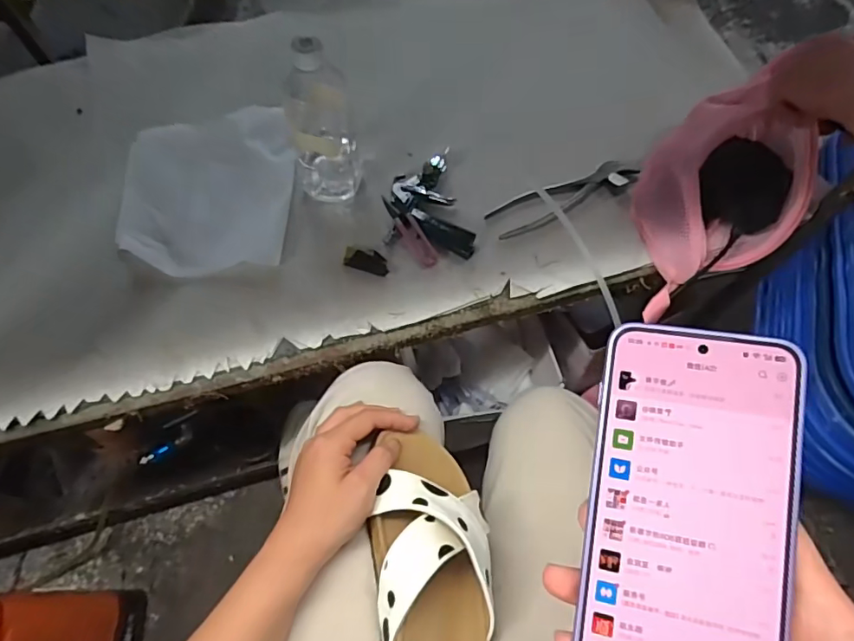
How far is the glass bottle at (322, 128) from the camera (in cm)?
54.8
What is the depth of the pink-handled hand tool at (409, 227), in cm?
58.9
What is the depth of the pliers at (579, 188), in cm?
61.6
